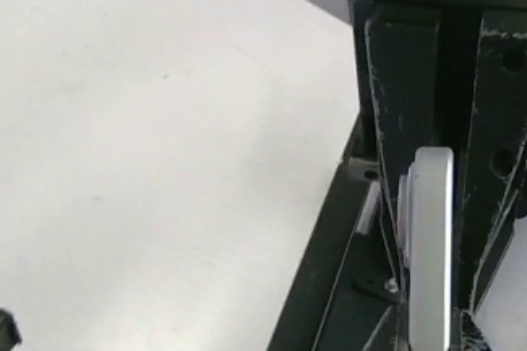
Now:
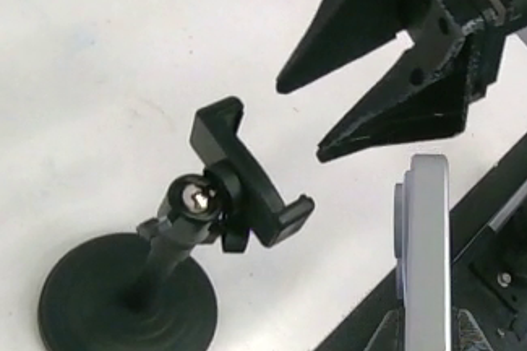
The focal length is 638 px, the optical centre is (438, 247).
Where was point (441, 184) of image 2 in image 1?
moved
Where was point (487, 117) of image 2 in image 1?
[314, 109]
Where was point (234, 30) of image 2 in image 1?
out of view
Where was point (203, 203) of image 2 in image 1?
out of view
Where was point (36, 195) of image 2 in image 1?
out of view
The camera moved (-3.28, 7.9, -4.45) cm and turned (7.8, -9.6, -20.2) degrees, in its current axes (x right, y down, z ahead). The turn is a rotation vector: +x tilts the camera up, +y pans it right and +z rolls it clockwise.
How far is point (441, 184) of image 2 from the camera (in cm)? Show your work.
In image 1: it moved, so can't triangulate
Depth by eye ≈ 12.1 cm
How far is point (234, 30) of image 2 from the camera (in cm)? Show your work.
In image 1: out of view, so can't triangulate
Depth by eye ≈ 58.4 cm
